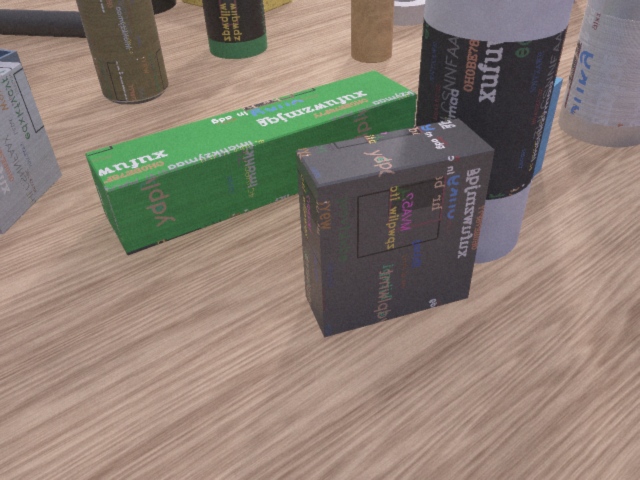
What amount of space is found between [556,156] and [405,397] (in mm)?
220

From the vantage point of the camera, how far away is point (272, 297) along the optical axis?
28.2cm

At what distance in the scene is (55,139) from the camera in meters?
0.417

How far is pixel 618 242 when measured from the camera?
306 mm

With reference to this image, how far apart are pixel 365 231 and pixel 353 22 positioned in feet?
1.061

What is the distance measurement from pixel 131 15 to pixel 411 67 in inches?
9.08

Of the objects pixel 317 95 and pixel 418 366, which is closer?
pixel 418 366

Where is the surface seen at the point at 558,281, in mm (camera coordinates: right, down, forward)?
(118, 21, 284)

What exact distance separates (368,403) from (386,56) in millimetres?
359

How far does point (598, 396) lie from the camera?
0.231 m

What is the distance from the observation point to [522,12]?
21.7 cm

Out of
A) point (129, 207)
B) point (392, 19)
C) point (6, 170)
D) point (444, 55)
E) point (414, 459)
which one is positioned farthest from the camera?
point (392, 19)

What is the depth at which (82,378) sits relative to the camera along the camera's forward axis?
0.247 m

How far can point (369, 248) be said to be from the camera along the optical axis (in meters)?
0.235

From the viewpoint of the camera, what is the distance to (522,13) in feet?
0.713

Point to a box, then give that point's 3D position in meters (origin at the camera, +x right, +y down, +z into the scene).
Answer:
[391,222], at (0.029, -0.007, 0.231)

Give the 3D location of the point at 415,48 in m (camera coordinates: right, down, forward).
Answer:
(0.088, -0.177, 0.531)

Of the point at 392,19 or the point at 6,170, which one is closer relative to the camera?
the point at 6,170
